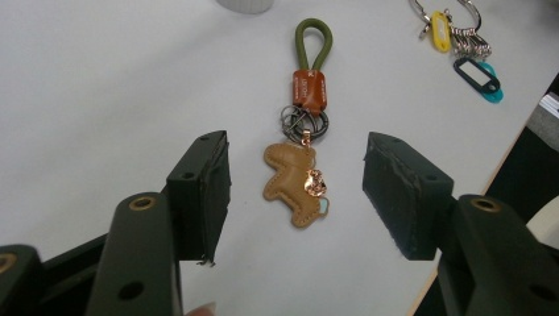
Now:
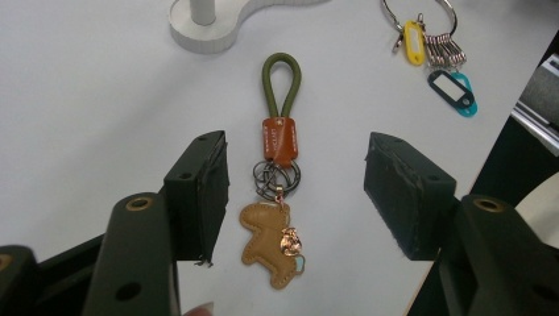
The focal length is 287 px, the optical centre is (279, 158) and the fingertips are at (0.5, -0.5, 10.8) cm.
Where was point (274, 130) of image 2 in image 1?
[305, 80]
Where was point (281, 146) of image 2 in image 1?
[311, 95]
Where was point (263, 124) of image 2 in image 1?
[293, 75]
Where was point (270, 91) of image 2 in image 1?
[302, 48]
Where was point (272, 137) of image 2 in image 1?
[302, 86]
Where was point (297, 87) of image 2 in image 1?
[328, 48]
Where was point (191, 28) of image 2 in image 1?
out of view
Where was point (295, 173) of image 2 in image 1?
[323, 121]
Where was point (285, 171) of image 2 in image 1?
[313, 118]
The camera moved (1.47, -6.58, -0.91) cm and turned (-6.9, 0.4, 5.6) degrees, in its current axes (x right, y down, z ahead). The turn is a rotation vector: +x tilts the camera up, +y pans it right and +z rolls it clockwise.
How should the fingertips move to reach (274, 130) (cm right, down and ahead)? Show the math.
In image 1: (305, 80)
Lens distortion: small
Without the rotation = (305, 80) rotated by (6.9, -0.4, -5.6) degrees = (294, 39)
Parallax in y = 39 − 130 = -91 px
Pixels from centre = 39 − 158 = -119 px
Depth = (focal length × move down − pixels from centre × move ahead) / parallax = (287 × (-6.58) − (-119) × (-0.91)) / (-91) = (-1888.46 − 108.29) / (-91) = -1996.75 / (-91) = 21.9 cm
Right of the camera = (x − centre x) × depth / focal length = (274 − 279) × 21.9 / 287 = -0.4 cm
Down from the camera = (y − centre y) × depth / focal length = (130 − 158) × 21.9 / 287 = -2.1 cm
From the fingertips = (right, down, depth) − fingertips = (-0.4, -2.1, 21.9) − (0.5, -0.5, 10.8) = (-0.9, -1.6, 11.1) cm
Is that point where the fingertips would close? no
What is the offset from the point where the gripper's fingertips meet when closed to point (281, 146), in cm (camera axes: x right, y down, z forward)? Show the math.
In image 1: (311, 95)
Lens distortion: small
Without the rotation = (311, 95) rotated by (6.9, -0.4, -5.6) degrees = (302, 55)
Parallax in y = 55 − 146 = -91 px
Pixels from centre = 55 − 158 = -103 px
Depth = (focal length × move down − pixels from centre × move ahead) / parallax = (287 × (-6.58) − (-103) × (-0.91)) / (-91) = (-1888.46 − 93.73) / (-91) = -1982.19 / (-91) = 21.8 cm
Right of the camera = (x − centre x) × depth / focal length = (281 − 279) × 21.8 / 287 = 0.2 cm
Down from the camera = (y − centre y) × depth / focal length = (146 − 158) × 21.8 / 287 = -0.9 cm
From the fingertips = (right, down, depth) − fingertips = (0.2, -0.9, 21.8) − (0.5, -0.5, 10.8) = (-0.3, -0.4, 11.0) cm
Is that point where the fingertips would close? no
